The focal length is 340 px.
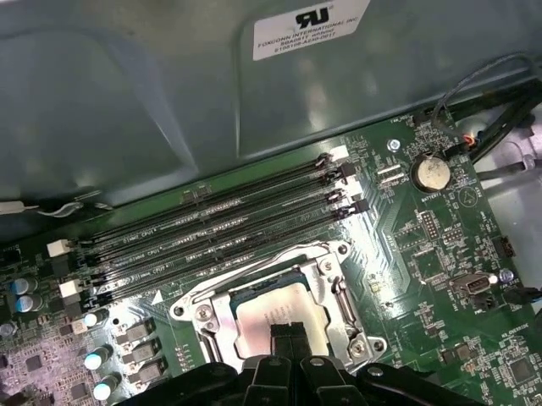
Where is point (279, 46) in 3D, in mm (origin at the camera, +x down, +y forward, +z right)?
(-42, 87, 3)

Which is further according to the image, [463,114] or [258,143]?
[463,114]

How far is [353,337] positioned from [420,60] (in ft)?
0.45

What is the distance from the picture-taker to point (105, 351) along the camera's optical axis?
169mm

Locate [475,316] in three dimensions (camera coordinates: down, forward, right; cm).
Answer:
(6.3, 19.1, 11.8)

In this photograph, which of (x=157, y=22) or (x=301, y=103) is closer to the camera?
(x=157, y=22)

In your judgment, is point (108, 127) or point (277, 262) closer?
point (108, 127)

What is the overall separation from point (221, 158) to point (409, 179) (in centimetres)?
11.1

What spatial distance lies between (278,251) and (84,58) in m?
0.13

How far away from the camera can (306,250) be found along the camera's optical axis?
18.3 centimetres

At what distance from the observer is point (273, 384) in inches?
3.68

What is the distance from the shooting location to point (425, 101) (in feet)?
0.64

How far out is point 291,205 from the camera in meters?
0.19

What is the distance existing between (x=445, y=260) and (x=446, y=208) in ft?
0.10

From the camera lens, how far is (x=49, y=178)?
124 mm

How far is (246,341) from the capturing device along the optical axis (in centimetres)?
17.1

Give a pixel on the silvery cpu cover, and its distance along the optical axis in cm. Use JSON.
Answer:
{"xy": [201, 315], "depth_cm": 17.2}

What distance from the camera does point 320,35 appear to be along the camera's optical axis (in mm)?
89
